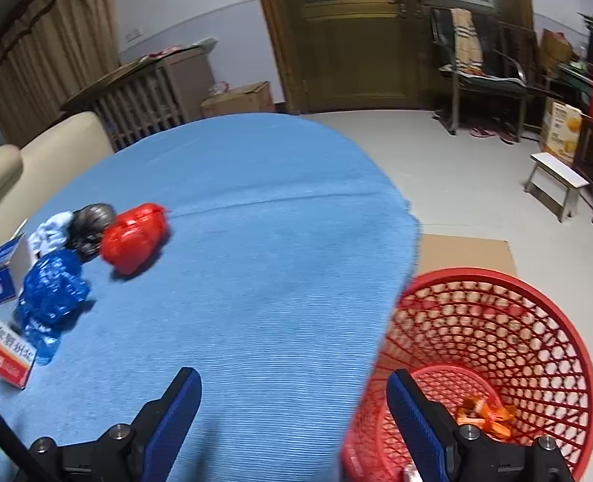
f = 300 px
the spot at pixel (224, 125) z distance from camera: 22in
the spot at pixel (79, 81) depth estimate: 86in
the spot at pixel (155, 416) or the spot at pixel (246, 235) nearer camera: the spot at pixel (155, 416)
